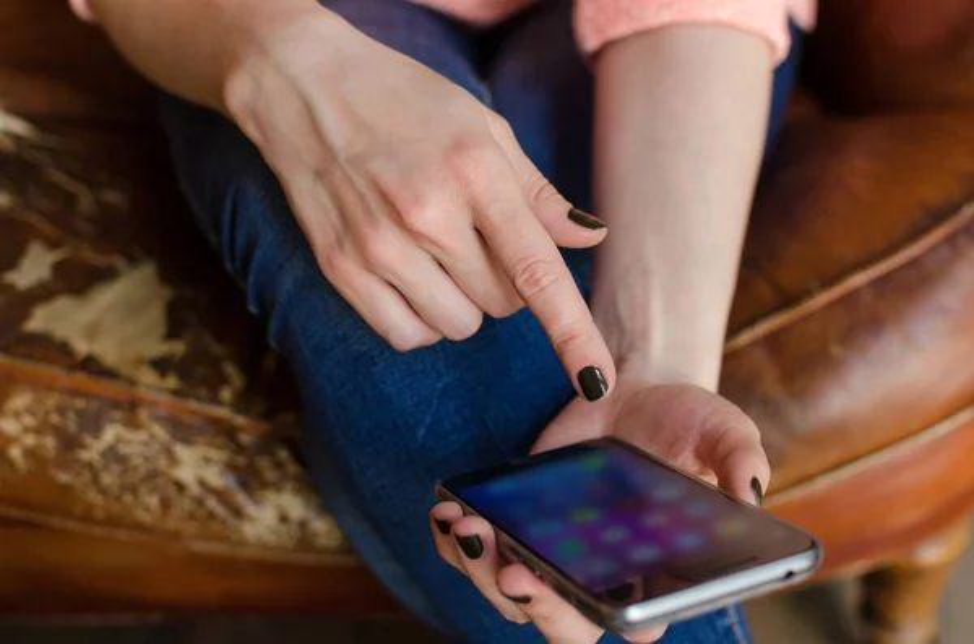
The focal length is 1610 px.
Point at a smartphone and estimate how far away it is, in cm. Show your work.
Pixel: (632, 532)
Opposite edges: (437, 487), (814, 571)
Span in the image = √((814 - 437)² + (571 - 487)²) = 386 px
True span ≈ 13.3 cm
Depth = focal length · true span / span in the image = 1610 · 13.3 / 386 = 55.5 cm
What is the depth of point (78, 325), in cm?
74.3
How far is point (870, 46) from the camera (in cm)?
80.3
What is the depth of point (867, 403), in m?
0.723
